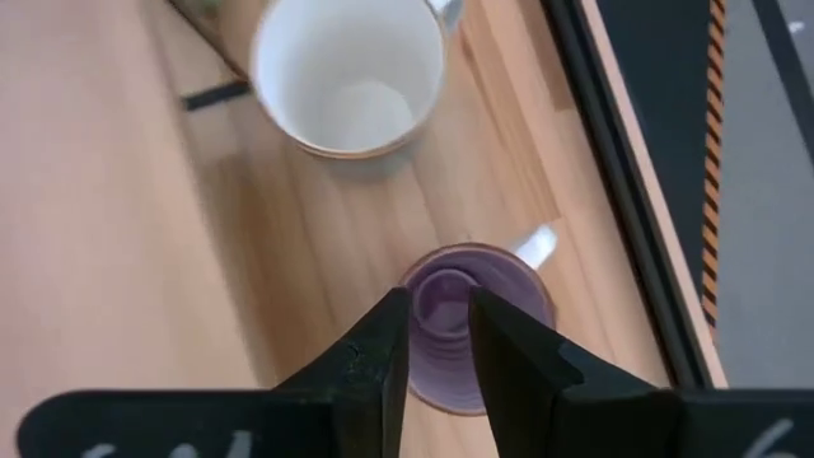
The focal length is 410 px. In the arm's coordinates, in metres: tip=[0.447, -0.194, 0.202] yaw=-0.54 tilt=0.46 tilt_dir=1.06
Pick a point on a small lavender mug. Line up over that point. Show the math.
Small lavender mug: pixel (467, 265)
Where the gripper would land: (425, 286)
Offset right in the picture ≈ 0.022 m
Offset up in the picture ≈ 0.011 m
Picture right, in the arm's axes = (cos(yaw), sin(yaw)) = (cos(-0.54), sin(-0.54)) = (0.858, -0.514)
Picture up, in the arm's axes = (-sin(yaw), cos(yaw)) = (0.514, 0.858)
Move = offset right × picture right + offset up × picture up = 0.022 × (0.858, -0.514) + 0.011 × (0.514, 0.858) = (0.025, -0.002) m
Goal = tip + move = (0.447, -0.194) + (0.025, -0.002) = (0.472, -0.196) m
Length of the move = √(0.025² + (-0.002)²) = 0.025 m
Lined up already (within 0.02 m)? 0.025 ≥ 0.02, so no
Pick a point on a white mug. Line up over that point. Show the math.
White mug: pixel (349, 55)
Where the gripper would land: (425, 286)
Offset right in the picture ≈ -0.038 m
Offset up in the picture ≈ 0.111 m
Picture right, in the arm's axes = (cos(yaw), sin(yaw)) = (cos(-0.54), sin(-0.54)) = (0.858, -0.514)
Picture up, in the arm's axes = (-sin(yaw), cos(yaw)) = (0.514, 0.858)
Move = offset right × picture right + offset up × picture up = -0.038 × (0.858, -0.514) + 0.111 × (0.514, 0.858) = (0.024, 0.115) m
Goal = tip + move = (0.447, -0.194) + (0.024, 0.115) = (0.471, -0.079) m
Length of the move = √(0.024² + 0.115²) = 0.117 m
Lined up already (within 0.02 m)? 0.117 ≥ 0.02, so no
